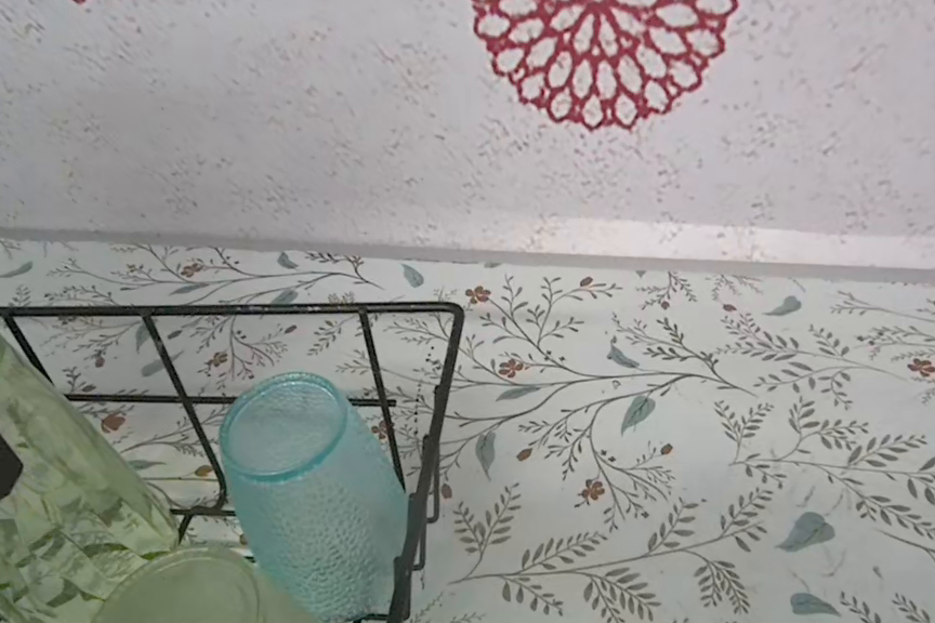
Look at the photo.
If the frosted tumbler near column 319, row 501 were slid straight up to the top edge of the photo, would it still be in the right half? no
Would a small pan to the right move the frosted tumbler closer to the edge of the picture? yes
